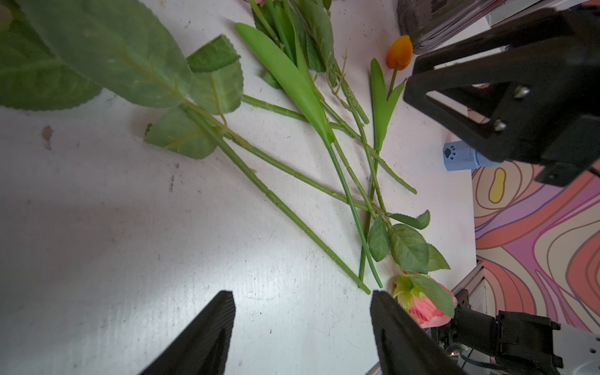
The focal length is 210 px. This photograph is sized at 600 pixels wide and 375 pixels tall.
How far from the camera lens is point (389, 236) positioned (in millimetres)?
242

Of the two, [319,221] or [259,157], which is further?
[319,221]

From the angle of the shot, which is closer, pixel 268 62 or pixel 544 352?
pixel 268 62

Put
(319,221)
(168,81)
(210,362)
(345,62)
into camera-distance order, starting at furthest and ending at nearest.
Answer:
(345,62) → (319,221) → (168,81) → (210,362)

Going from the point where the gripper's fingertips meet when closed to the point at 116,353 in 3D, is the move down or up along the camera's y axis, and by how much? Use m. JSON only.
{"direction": "down", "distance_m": 0.036}

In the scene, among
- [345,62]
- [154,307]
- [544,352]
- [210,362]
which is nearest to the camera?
[210,362]

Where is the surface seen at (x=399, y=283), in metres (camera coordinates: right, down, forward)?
(0.134, 0.126, 0.284)

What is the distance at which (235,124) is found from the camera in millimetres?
161

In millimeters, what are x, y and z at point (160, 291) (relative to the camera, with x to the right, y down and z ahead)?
(-85, 61, 127)

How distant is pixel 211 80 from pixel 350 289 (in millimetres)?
232

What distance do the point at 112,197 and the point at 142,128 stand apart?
0.040 m

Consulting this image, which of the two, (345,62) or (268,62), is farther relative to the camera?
(345,62)

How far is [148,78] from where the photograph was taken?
9.6 centimetres

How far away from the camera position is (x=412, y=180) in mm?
351

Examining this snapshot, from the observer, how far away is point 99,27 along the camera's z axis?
7.7cm

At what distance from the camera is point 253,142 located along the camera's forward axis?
0.170 metres

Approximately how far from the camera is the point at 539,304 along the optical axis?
0.532 m

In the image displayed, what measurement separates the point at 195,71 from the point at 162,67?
0.014m

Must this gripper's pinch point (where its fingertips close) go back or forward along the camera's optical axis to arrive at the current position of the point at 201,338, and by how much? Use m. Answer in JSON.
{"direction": "back", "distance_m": 0.027}

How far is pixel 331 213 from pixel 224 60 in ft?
0.538

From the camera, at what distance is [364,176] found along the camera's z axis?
26.4cm

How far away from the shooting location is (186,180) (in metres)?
0.138

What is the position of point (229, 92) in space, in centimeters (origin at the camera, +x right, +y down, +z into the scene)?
(-4.0, -4.8, 11.6)

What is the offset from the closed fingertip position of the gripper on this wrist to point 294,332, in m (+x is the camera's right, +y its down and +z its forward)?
(-0.006, 0.074, 0.093)

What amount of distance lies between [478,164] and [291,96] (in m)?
0.434

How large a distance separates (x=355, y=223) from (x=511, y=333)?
1.109 feet

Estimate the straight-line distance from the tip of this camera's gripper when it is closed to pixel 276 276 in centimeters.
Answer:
8.9
